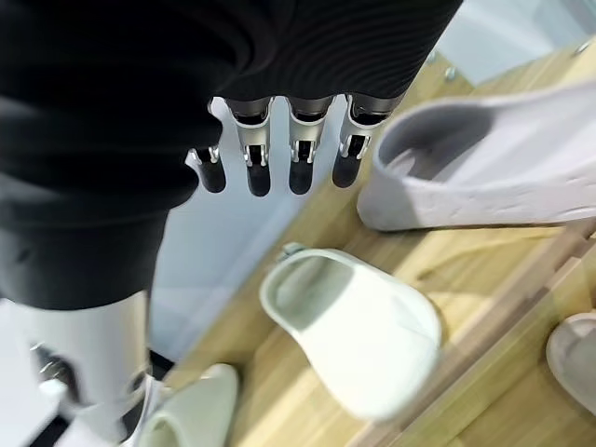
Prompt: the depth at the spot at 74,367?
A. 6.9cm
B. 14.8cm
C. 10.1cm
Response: A. 6.9cm

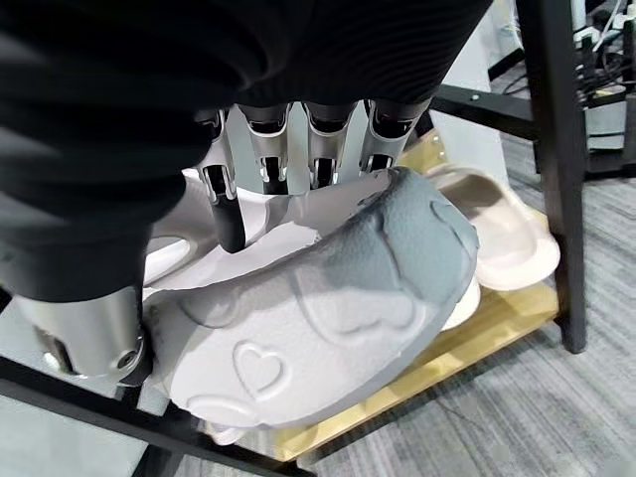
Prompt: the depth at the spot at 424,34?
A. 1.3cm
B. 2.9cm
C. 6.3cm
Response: C. 6.3cm

